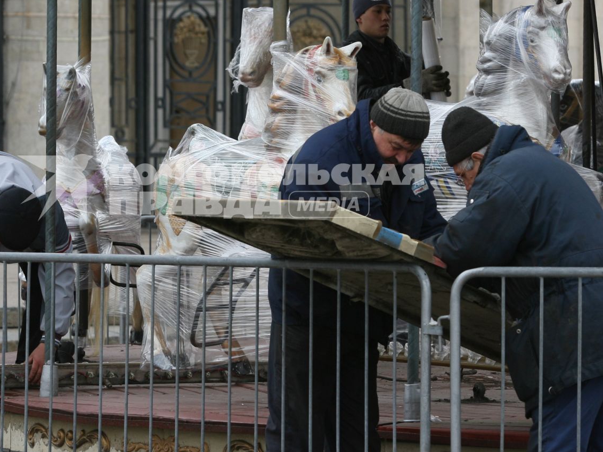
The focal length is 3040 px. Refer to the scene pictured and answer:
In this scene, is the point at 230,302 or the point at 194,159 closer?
the point at 230,302

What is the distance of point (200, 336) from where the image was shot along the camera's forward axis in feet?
48.2

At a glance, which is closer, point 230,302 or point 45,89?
point 230,302

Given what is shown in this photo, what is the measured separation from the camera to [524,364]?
34.3ft

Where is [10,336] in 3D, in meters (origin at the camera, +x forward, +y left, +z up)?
(23.60, 2.26, -0.86)

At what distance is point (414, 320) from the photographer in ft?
36.1

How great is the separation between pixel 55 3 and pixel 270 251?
10.6 feet

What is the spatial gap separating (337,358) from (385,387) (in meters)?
3.64

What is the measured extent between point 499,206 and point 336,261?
2.30 ft

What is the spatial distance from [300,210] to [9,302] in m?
15.0

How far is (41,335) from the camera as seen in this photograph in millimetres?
14183

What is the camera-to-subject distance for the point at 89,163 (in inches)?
653

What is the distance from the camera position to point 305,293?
11125mm

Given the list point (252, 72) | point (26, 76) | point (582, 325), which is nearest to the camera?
point (582, 325)

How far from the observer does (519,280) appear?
10457 mm

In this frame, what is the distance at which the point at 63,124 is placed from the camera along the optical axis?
648 inches

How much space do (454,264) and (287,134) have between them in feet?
13.4

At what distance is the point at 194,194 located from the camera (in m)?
14.8

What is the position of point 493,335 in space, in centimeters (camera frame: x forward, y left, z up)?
(1120, -71, -40)

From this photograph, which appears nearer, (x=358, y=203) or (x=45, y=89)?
(x=358, y=203)

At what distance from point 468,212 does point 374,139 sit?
709 mm

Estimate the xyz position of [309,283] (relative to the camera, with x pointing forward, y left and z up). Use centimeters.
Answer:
(1116, -3, -21)

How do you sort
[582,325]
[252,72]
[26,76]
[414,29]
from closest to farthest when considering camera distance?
1. [582,325]
2. [414,29]
3. [252,72]
4. [26,76]
